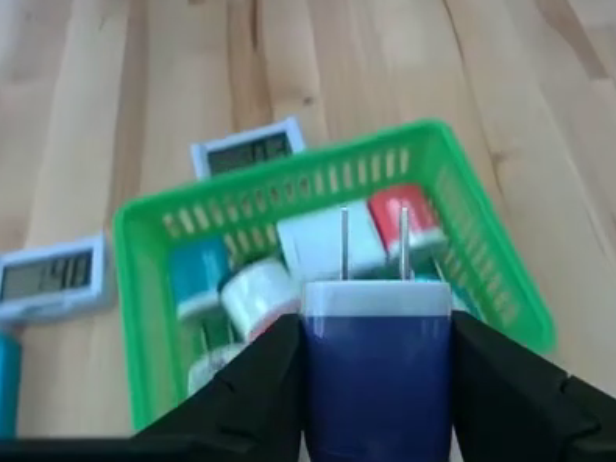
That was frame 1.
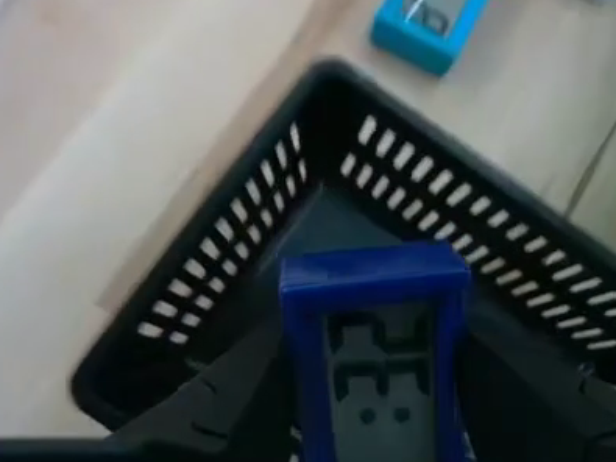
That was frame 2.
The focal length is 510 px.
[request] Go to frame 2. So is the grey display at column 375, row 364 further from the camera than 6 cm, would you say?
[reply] Yes
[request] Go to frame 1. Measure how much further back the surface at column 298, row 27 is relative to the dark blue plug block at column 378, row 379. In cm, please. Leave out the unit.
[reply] 26.6
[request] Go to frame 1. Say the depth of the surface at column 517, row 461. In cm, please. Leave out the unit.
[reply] 6.8
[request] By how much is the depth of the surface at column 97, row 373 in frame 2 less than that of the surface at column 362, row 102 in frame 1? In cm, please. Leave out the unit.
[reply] 18.9
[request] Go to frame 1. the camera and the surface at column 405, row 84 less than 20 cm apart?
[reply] No
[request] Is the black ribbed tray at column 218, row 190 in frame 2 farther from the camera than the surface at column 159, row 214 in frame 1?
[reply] No
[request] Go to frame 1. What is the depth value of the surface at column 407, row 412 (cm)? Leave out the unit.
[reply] 8.4
